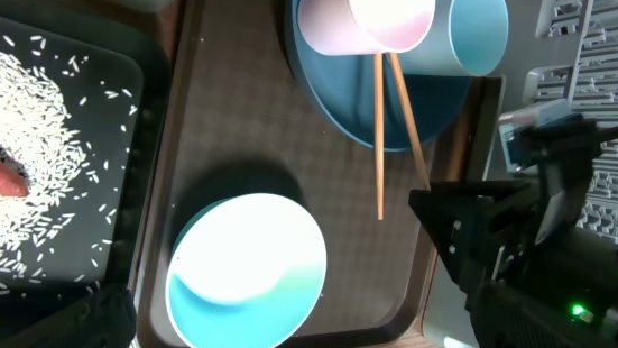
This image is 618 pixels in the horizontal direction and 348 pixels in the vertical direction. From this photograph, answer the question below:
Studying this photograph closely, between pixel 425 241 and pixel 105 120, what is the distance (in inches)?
13.25

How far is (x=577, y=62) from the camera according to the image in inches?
13.92

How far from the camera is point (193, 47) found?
0.839 ft

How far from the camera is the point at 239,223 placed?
284mm

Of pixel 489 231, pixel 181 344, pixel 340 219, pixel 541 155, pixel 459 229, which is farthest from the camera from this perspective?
pixel 340 219

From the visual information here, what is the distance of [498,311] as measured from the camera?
86 mm

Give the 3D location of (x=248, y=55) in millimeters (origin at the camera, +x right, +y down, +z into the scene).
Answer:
(-47, -91, 278)

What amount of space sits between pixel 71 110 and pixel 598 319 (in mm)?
324

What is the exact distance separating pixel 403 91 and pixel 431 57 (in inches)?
1.34

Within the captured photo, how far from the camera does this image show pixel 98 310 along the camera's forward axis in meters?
0.08

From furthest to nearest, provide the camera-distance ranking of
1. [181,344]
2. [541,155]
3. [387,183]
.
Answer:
[387,183] → [181,344] → [541,155]

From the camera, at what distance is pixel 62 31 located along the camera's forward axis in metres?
0.21

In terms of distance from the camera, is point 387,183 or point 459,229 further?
point 387,183

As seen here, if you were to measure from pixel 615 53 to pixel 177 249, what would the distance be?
57.8 cm

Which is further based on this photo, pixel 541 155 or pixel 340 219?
pixel 340 219

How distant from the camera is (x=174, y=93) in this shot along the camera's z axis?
0.809 feet

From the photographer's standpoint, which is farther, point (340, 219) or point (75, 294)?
point (340, 219)

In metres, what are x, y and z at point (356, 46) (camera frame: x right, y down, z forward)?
(0.032, -0.087, 0.248)

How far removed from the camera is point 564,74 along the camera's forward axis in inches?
14.21

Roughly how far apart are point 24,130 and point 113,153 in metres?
0.05

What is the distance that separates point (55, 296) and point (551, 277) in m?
0.31

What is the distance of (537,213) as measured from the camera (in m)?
0.22

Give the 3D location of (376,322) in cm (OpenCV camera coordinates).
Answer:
(7.2, 16.0, 39.3)
